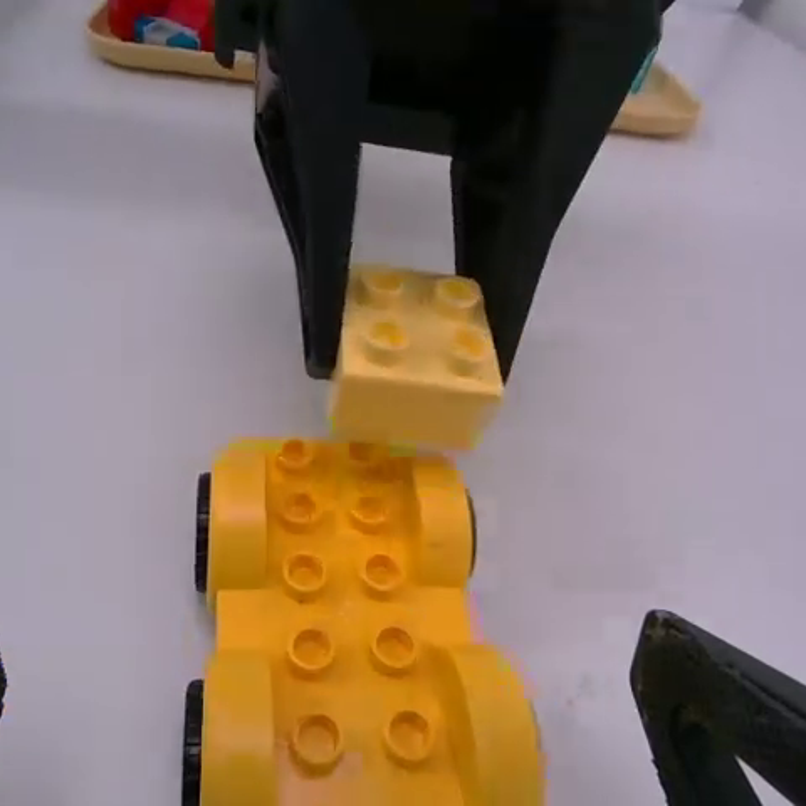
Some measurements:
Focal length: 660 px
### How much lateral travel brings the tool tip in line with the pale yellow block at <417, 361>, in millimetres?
20 mm right to line up with the pale yellow block at <417, 361>.

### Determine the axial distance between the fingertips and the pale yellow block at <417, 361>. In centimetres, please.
5.3 cm ahead.

